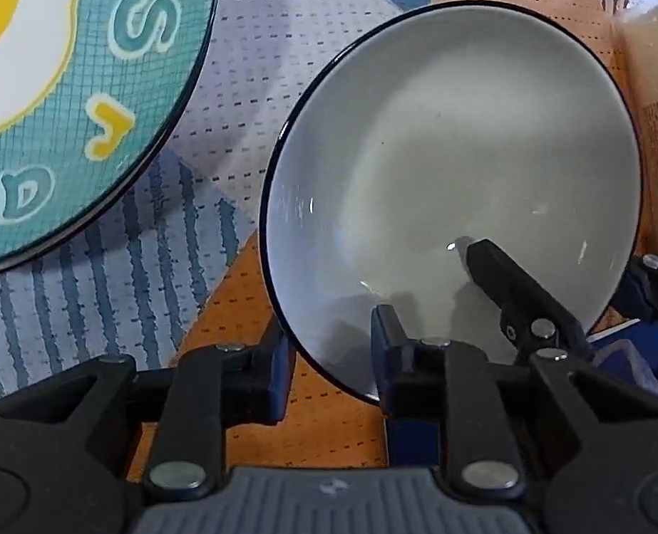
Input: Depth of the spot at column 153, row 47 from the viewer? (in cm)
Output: Close to 16.4 cm.
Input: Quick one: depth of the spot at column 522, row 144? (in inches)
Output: I'd say 6.4 in.
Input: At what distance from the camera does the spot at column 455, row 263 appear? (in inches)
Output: Around 7.0 in.
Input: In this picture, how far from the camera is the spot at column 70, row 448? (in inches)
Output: I'd say 2.6 in.
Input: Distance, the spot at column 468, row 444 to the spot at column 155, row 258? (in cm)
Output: They're about 16.0 cm apart.
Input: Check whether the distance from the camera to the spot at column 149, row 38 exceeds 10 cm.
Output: Yep.
